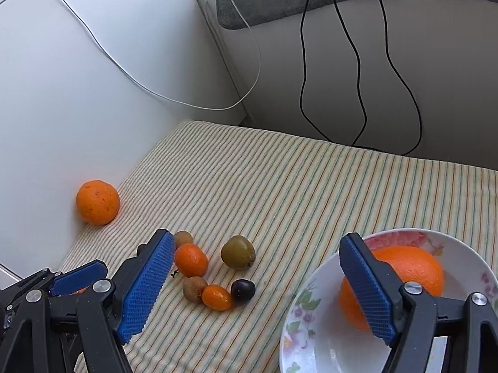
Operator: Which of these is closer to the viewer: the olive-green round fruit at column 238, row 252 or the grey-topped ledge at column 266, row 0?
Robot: the olive-green round fruit
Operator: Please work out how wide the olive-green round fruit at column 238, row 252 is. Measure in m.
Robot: 0.032 m
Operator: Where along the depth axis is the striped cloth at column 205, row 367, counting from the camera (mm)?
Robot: 178 mm
